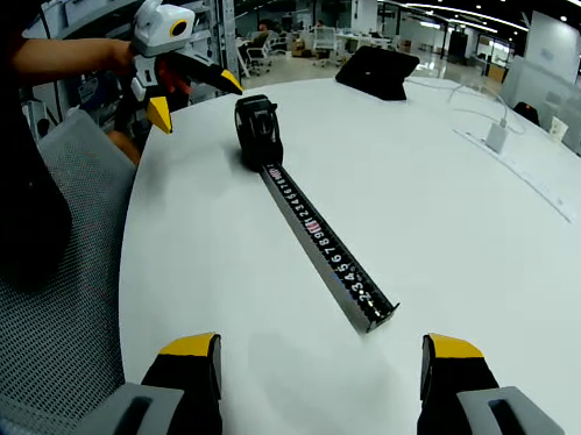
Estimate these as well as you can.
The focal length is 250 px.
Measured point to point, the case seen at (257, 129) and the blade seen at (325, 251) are 17 cm apart.
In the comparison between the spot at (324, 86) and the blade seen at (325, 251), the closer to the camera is the blade seen at (325, 251).
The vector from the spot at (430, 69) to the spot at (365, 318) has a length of 482 cm.
